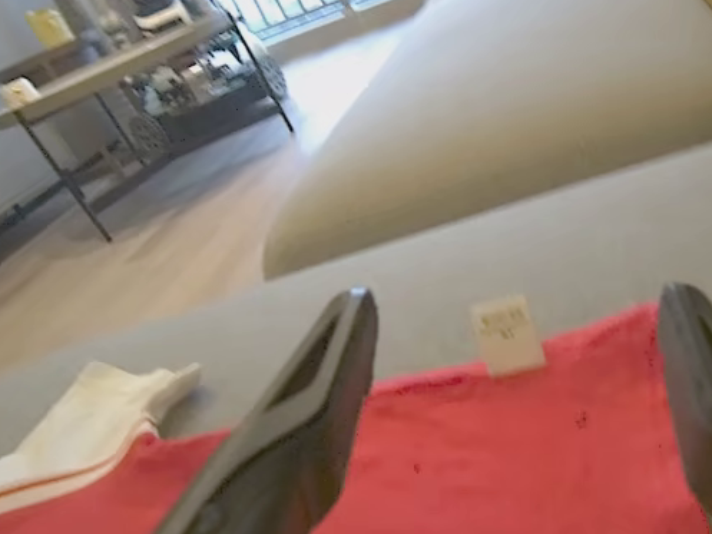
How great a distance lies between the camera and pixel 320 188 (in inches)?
31.24

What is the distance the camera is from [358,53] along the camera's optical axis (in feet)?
11.514

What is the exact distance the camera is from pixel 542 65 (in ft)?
2.610

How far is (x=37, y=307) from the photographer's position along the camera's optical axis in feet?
7.081

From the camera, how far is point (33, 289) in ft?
7.623

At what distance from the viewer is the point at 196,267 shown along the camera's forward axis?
1.877 meters

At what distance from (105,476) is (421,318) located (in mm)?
184

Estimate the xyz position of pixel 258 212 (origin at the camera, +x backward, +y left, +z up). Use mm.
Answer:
(-2041, 258, 151)

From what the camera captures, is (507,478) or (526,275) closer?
(507,478)

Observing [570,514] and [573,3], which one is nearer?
[570,514]

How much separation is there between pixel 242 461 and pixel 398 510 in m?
0.215

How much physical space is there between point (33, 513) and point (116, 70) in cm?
208.6

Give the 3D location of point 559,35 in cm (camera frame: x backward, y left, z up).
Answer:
(-88.8, -26.3, 30.5)

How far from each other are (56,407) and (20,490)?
0.088 m

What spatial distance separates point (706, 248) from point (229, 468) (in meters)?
0.308

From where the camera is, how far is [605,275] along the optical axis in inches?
13.70

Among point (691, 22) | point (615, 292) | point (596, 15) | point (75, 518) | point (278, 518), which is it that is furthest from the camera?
point (596, 15)

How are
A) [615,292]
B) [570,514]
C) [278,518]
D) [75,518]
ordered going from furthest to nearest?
[75,518]
[615,292]
[570,514]
[278,518]

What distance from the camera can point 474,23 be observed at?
114.3 centimetres

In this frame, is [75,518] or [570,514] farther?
[75,518]

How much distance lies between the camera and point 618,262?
1.164ft

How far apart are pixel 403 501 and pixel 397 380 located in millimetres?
71

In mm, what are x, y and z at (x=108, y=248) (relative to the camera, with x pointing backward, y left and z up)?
(-2351, 736, 59)
